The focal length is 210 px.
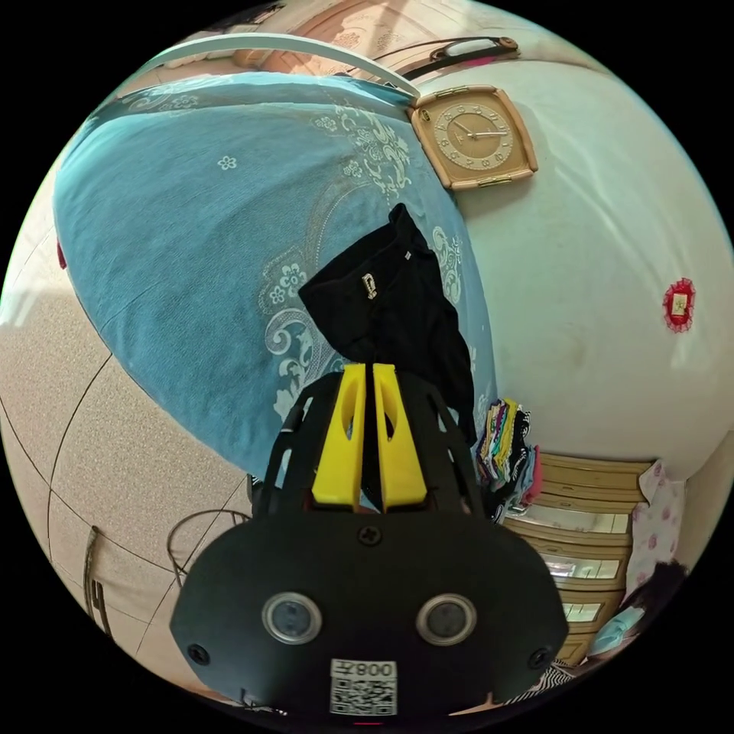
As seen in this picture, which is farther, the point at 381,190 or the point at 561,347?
the point at 561,347

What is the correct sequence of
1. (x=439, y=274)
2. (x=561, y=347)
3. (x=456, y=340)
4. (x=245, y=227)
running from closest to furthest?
(x=245, y=227)
(x=439, y=274)
(x=456, y=340)
(x=561, y=347)

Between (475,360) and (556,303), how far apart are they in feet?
1.729

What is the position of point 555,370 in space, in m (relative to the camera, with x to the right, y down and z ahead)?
(1.123, -0.018, 1.001)

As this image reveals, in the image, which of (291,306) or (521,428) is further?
(521,428)

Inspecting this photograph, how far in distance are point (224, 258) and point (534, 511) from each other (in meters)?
2.343

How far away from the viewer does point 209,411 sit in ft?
0.632

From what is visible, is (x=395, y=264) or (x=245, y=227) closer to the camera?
(x=245, y=227)

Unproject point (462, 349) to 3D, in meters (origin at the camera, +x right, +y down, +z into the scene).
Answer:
(0.321, -0.080, 0.688)

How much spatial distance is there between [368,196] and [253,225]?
0.264 metres

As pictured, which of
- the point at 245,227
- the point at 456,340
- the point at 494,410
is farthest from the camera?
the point at 494,410

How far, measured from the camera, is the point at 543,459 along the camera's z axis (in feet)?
4.950

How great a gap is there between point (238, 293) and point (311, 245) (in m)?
0.130

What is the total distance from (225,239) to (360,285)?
0.202 metres

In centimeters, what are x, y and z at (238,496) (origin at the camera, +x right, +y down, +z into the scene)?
(-57.0, 53.8, 74.4)

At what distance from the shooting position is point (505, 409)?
45.27 inches

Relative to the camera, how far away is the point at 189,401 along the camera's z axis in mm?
178

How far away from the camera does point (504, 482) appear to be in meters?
1.137

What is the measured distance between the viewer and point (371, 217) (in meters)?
0.355

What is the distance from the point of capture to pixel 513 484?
115.1 cm

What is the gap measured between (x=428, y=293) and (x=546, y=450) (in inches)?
80.26

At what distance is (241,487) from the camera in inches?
29.87

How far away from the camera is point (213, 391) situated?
0.635ft
